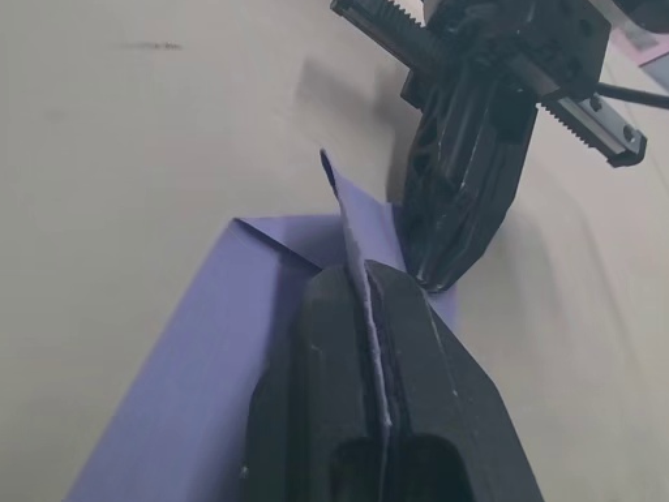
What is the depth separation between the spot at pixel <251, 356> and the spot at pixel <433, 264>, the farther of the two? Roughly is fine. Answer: 4 centimetres
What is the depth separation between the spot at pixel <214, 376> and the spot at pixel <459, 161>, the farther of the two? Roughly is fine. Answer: 5 centimetres
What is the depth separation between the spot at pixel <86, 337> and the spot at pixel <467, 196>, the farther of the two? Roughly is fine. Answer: 6 centimetres
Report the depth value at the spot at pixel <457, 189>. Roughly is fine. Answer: 15 centimetres
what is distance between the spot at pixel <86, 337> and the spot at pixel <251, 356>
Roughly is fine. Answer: 3 centimetres
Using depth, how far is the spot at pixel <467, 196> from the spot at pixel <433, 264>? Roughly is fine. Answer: 2 centimetres
